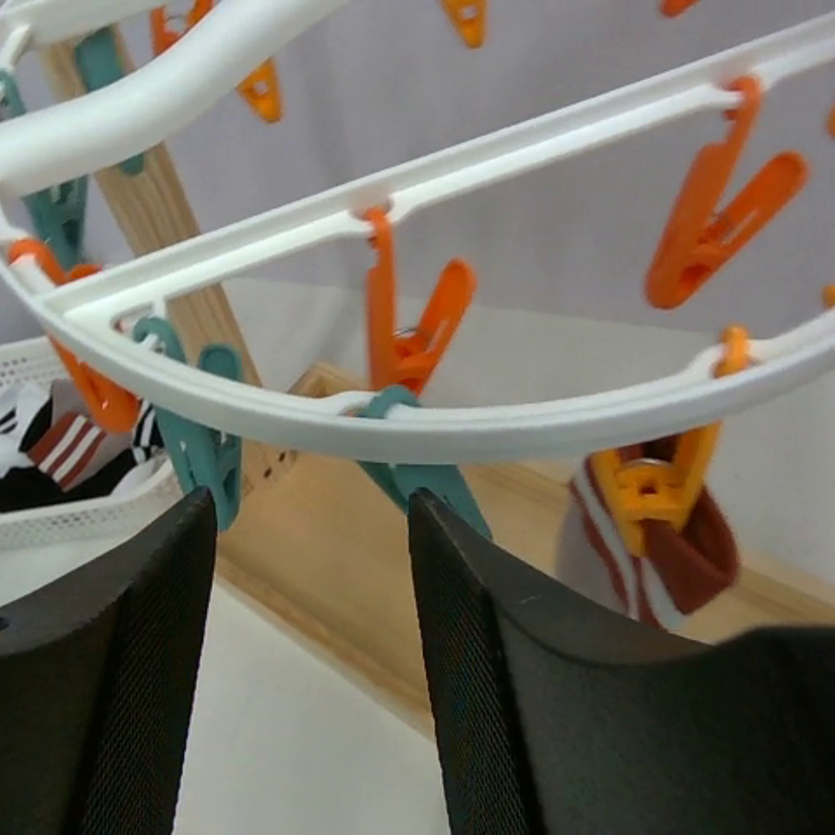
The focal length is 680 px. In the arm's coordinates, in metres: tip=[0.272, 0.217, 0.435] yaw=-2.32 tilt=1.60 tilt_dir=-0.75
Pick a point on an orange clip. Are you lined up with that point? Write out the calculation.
Orange clip: pixel (651, 489)
Where the gripper would land, going straight down: below the image
Error right in the image ≈ 0.081 m
Error up in the image ≈ 0.018 m
Image right, in the arm's axes = (cos(yaw), sin(yaw)) = (cos(-2.32), sin(-2.32)) = (-0.681, -0.732)
Image up, in the arm's axes = (-sin(yaw), cos(yaw)) = (0.732, -0.681)
Move = error right * image right + error up * image up = 0.081 * (-0.681, -0.732) + 0.018 * (0.732, -0.681) = (-0.042, -0.072) m
Goal = tip + move = (0.272, 0.217) + (-0.042, -0.072) = (0.230, 0.145) m
Distance to move = sqrt((-0.042)^2 + (-0.072)^2) = 0.083 m
Lined up (within 0.02 m)? 0.083 >= 0.02, so no
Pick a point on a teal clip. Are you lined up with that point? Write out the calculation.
Teal clip: pixel (199, 444)
Where the gripper would land, going straight down: below the image
Error right in the image ≈ -0.037 m
Error up in the image ≈ 0.035 m
Image right, in the arm's axes = (cos(yaw), sin(yaw)) = (cos(-2.32), sin(-2.32)) = (-0.681, -0.732)
Image up, in the arm's axes = (-sin(yaw), cos(yaw)) = (0.732, -0.681)
Move = error right * image right + error up * image up = -0.037 * (-0.681, -0.732) + 0.035 * (0.732, -0.681) = (0.051, 0.003) m
Goal = tip + move = (0.272, 0.217) + (0.051, 0.003) = (0.323, 0.220) m
Distance to move = sqrt(0.051^2 + 0.003^2) = 0.051 m
Lined up (within 0.02 m)? 0.051 >= 0.02, so no
